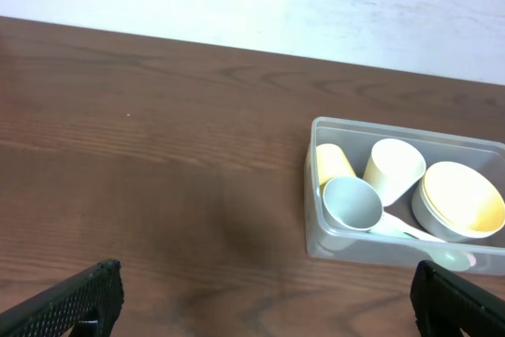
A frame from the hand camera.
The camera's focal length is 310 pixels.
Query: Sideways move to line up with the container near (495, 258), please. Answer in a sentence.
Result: The left/right displacement of the container near (495, 258) relative to the tool tip is 27.4 cm to the right.
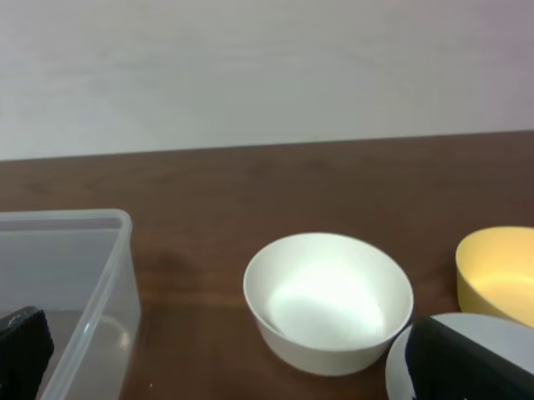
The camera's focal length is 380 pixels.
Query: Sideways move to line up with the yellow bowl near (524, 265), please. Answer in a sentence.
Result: The left/right displacement of the yellow bowl near (524, 265) relative to the tool tip is 25.6 cm to the right.
